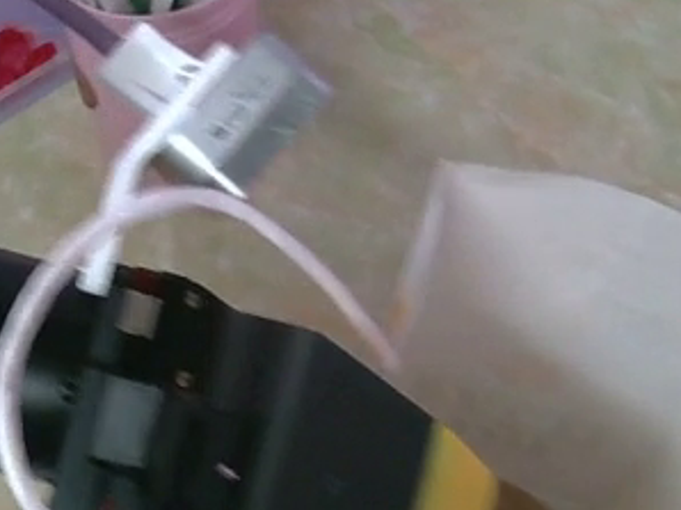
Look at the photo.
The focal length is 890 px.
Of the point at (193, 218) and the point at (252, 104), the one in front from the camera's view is the point at (252, 104).
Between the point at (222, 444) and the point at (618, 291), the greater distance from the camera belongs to the point at (618, 291).
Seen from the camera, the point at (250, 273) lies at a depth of 53.9 cm.
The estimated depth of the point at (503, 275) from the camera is 28.0 cm.
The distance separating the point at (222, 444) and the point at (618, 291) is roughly 14.8 cm.
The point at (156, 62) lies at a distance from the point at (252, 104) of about 4.3 cm.
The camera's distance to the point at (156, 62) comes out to 24.4 cm.
